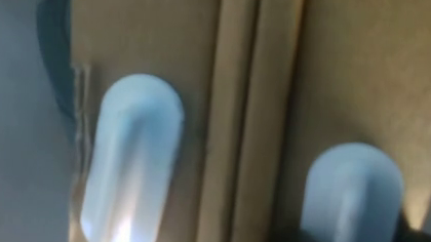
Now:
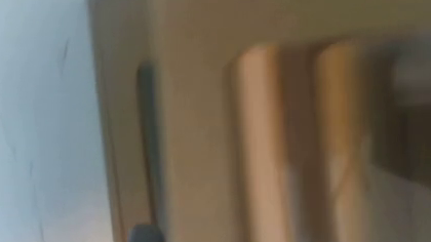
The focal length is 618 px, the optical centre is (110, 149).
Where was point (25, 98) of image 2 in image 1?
out of view
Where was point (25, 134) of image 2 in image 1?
out of view
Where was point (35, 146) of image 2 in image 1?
out of view
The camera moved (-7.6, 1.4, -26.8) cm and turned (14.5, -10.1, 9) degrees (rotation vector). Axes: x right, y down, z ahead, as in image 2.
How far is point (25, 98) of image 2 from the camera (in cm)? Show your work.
Match in image 1: out of view, so can't triangulate
Depth ≈ 35.9 cm
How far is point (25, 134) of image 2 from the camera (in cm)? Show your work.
Match in image 1: out of view, so can't triangulate
Depth ≈ 35.9 cm
